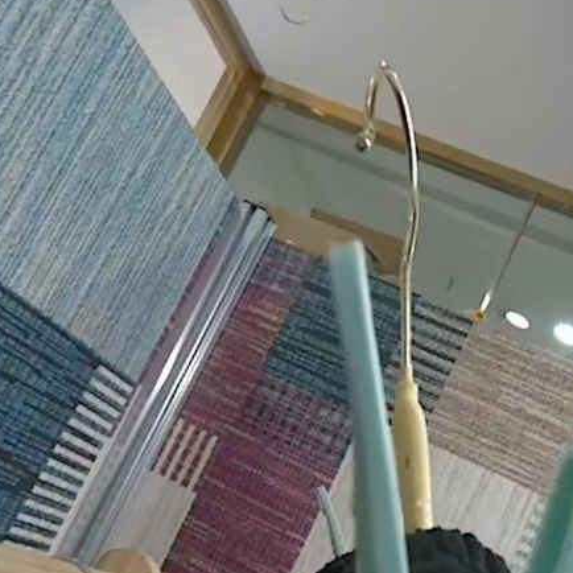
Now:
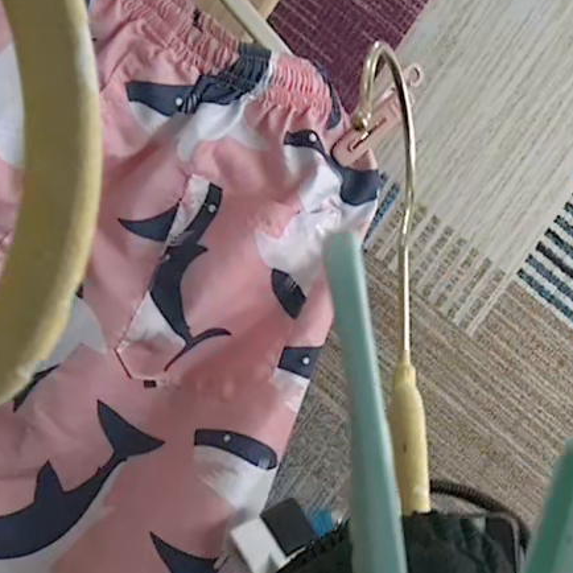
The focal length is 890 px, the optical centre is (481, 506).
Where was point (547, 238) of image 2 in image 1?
out of view
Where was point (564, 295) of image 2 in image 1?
out of view
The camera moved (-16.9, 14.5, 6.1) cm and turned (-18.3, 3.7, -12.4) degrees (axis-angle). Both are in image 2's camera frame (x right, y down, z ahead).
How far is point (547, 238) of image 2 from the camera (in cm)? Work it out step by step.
Match in image 1: out of view, so can't triangulate
Estimated depth ~ 76.3 cm
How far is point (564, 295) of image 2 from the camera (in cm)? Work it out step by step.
Match in image 1: out of view, so can't triangulate
Estimated depth ~ 76.7 cm
